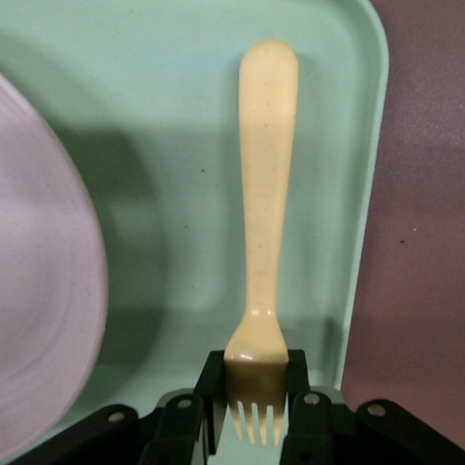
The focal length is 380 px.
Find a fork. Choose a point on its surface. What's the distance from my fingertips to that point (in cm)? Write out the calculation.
Where the fingertips would meet: at (257, 371), depth ≈ 16.4 cm
Fork: at (262, 234), depth ≈ 13.8 cm
Forward = object depth - fingertip depth = 13.8 - 16.4 = -2.6 cm
Right of the fingertips ≈ 0.4 cm
Down from the fingertips ≈ -6.0 cm
Straight-line distance = √(forward² + right² + down²) = √((-2.6)² + 0.4² + (-6.0)²) = 6.6 cm
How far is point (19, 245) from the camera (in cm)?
16.5
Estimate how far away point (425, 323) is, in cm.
17.6
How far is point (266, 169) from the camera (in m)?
0.133
